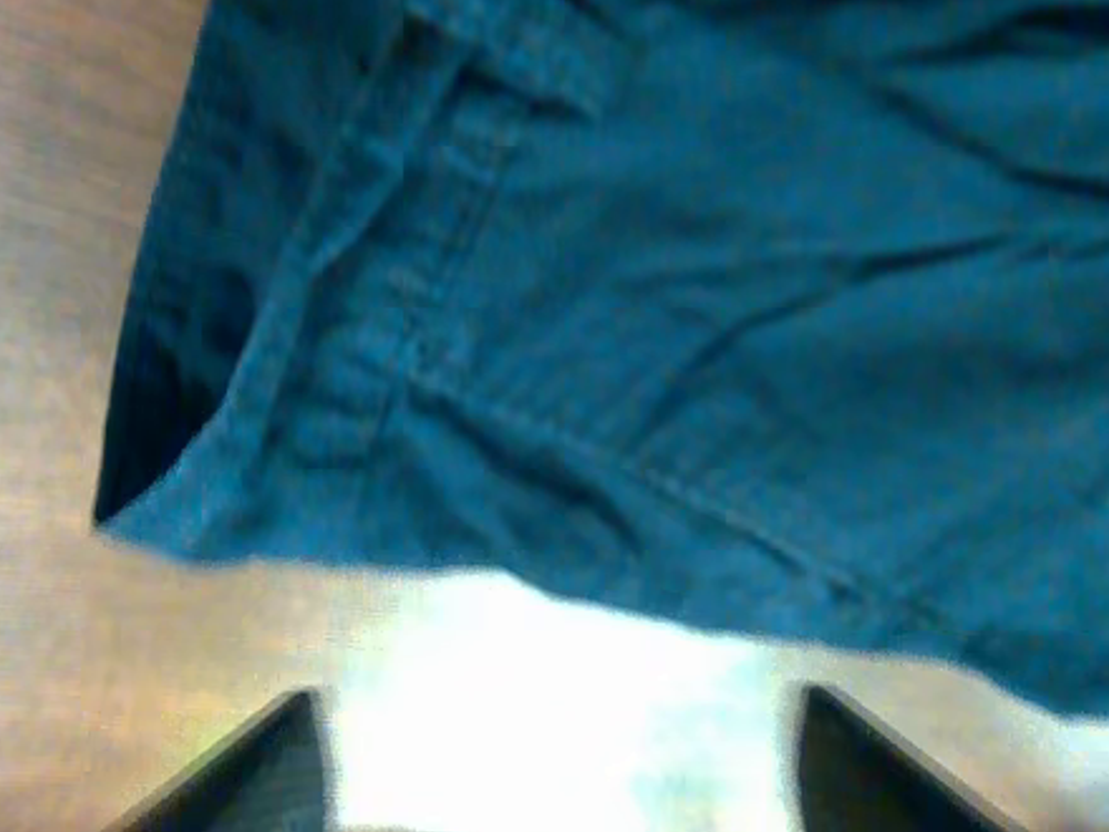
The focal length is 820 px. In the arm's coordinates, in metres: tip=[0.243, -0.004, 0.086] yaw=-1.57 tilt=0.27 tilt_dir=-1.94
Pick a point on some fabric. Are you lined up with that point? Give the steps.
Fabric: pixel (817, 286)
Spot straight below the gripper: (464, 409)
Offset right in the image ≈ 0.075 m
Offset up in the image ≈ 0.018 m
Image right, in the arm's axes = (cos(yaw), sin(yaw)) = (cos(-1.57), sin(-1.57)) = (0.001, -1.000)
Image up, in the arm's axes = (-sin(yaw), cos(yaw)) = (1.000, 0.001)
Move = offset right · image right + offset up · image up = 0.075 · (0.001, -1.000) + 0.018 · (1.000, 0.001) = (0.018, -0.075) m
New position = tip + move = (0.243, -0.004) + (0.018, -0.075) = (0.261, -0.079) m
Distance to move = √(0.018² + (-0.075)²) = 0.077 m
Lined up (within 0.02 m)? 0.077 ≥ 0.02, so no
